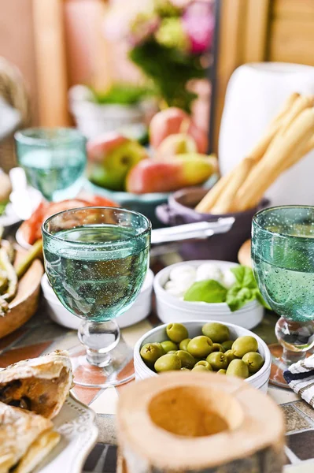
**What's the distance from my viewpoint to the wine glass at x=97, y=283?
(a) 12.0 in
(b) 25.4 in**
b

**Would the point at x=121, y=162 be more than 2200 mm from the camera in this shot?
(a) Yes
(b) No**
b

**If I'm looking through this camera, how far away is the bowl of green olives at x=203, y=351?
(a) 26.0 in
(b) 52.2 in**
a

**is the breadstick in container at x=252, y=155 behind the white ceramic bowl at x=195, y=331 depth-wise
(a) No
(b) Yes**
b

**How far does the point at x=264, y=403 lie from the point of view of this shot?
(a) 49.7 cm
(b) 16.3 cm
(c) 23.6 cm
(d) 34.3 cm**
a

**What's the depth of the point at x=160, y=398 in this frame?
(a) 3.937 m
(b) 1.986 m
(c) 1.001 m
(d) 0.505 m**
d

